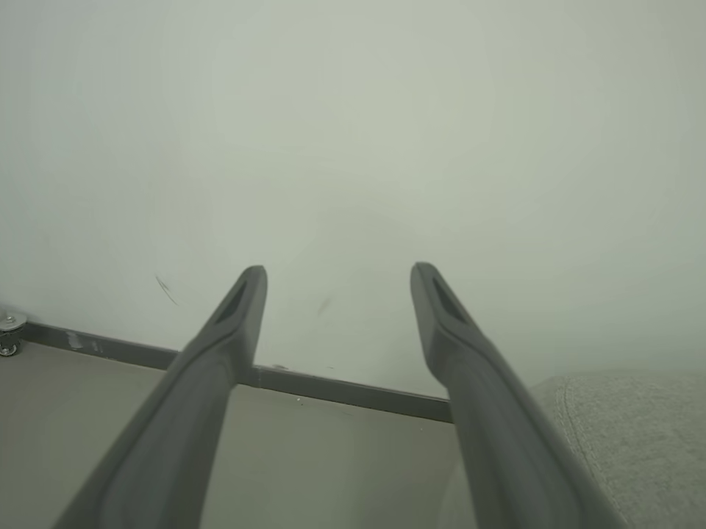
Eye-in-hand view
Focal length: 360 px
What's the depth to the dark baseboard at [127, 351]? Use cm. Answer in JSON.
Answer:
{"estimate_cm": 62.7}
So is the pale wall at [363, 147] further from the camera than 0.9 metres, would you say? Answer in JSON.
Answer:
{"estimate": false}
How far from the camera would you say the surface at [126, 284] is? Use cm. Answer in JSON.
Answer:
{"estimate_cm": 57.6}
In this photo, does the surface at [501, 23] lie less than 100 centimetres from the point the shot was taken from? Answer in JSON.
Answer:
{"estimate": true}
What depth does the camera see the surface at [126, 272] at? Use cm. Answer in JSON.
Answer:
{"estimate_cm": 56.5}
